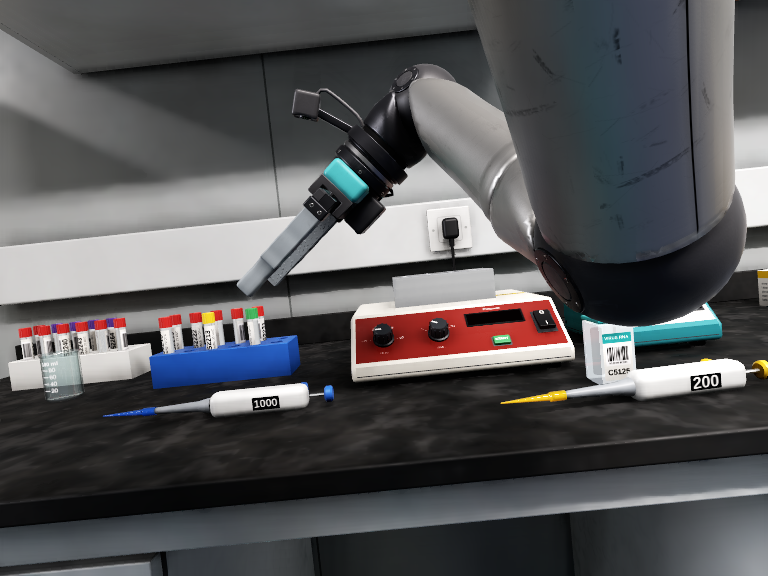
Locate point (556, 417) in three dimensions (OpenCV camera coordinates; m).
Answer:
(0.155, 0.116, 0.422)

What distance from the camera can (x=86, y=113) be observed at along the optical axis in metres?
1.00

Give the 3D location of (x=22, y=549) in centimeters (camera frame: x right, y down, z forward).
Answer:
(-30.6, 22.1, 39.8)

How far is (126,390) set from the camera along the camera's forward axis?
2.386 feet

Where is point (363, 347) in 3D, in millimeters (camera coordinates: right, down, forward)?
(-26, 77, 608)

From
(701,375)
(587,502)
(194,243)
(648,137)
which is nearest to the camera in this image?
(648,137)

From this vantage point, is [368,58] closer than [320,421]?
No

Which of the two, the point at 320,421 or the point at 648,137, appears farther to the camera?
the point at 320,421

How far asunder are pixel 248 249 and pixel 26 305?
0.52m

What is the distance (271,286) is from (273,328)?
91 millimetres

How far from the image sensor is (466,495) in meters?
0.39

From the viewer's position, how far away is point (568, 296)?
228mm

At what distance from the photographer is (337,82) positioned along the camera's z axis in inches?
39.13

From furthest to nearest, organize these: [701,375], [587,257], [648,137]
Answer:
1. [701,375]
2. [587,257]
3. [648,137]

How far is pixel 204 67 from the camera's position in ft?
3.27

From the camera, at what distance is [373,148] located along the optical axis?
0.42 meters

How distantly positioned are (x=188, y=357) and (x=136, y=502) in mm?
371

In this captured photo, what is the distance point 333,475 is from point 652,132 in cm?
31.2

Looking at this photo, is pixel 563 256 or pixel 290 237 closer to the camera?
pixel 563 256

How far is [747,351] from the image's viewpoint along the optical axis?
579mm

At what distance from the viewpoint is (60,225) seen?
101.5 centimetres

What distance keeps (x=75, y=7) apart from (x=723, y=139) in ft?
3.14

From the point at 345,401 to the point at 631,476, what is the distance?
293 millimetres
